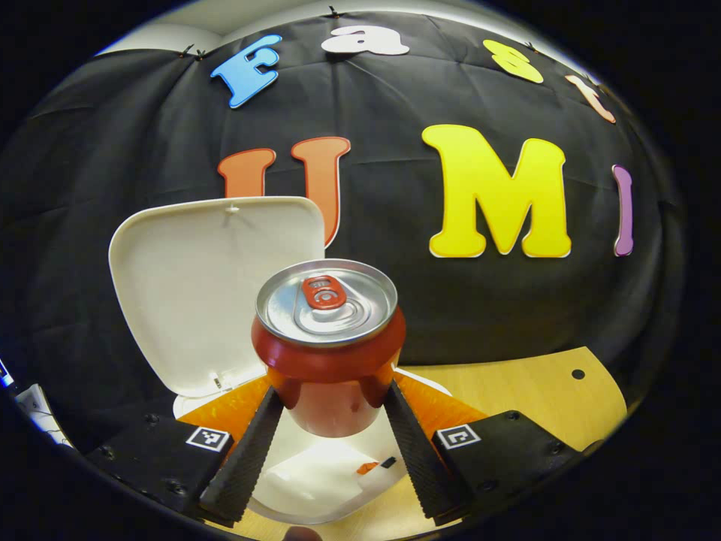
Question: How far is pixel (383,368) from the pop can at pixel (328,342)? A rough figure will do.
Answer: 0.03 metres.

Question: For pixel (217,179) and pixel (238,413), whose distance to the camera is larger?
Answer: Pixel (217,179).

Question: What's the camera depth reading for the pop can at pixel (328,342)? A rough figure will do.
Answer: 0.07 metres.

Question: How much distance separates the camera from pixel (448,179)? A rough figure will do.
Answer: 0.40 metres.

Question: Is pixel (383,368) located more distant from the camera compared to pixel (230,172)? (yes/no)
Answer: No.

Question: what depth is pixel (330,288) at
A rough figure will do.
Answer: 0.09 metres.

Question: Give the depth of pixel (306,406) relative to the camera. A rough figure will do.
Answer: 0.09 metres.

